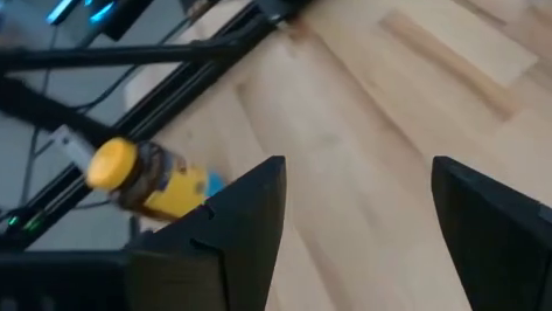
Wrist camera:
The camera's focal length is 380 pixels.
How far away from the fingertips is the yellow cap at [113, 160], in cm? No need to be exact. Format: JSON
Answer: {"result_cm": 32}
